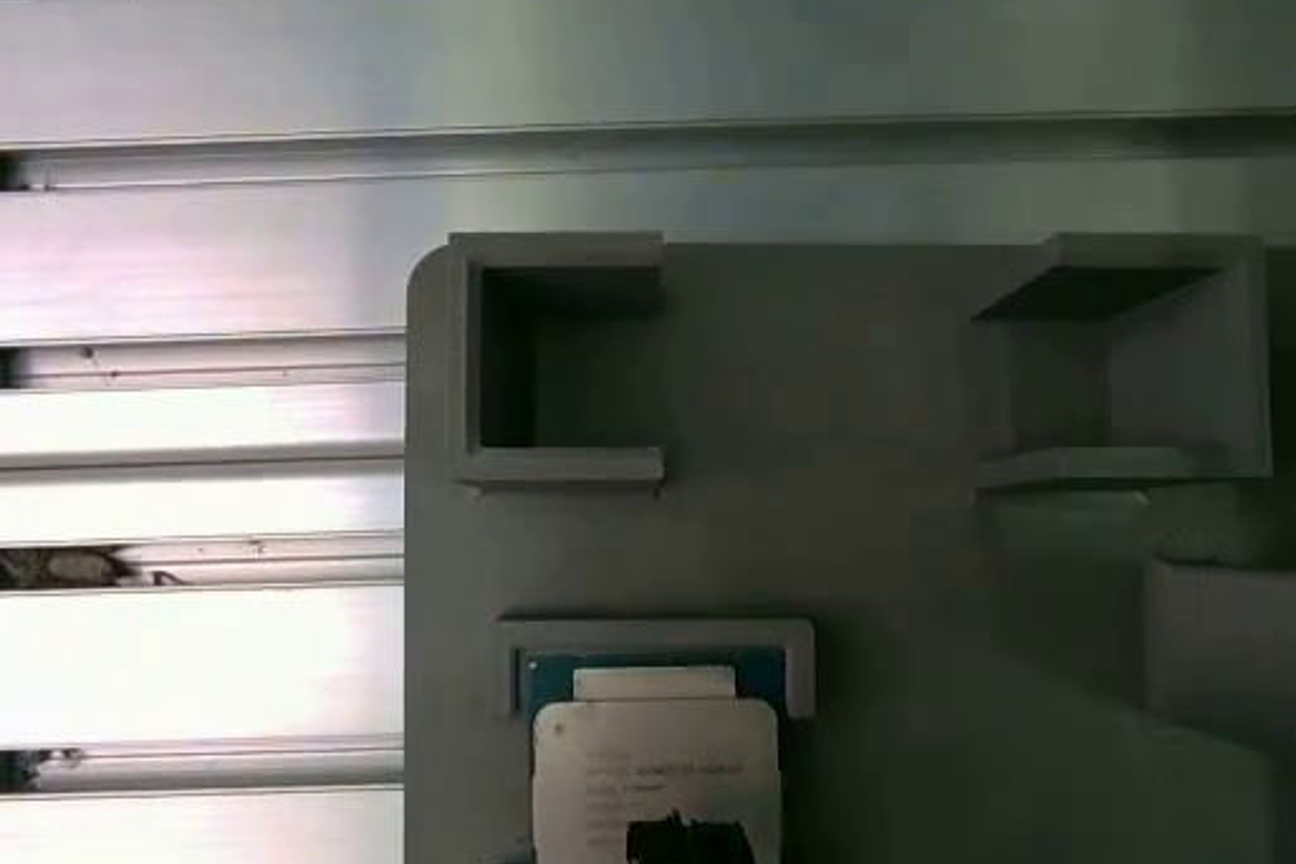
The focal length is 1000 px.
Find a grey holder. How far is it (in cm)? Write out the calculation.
Pixel: (1122, 360)
Endpoints: (974, 364), (1267, 356)
Apparent size = √((1267 - 974)² + (364 - 356)²) = 293 px
True size ≈ 5.0 cm
Distance from the camera = focal length × true size / apparent size = 1000 × 5.0 / 293 = 17.1 cm
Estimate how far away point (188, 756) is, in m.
0.196
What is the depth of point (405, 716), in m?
0.188
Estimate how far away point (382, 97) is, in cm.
19.9
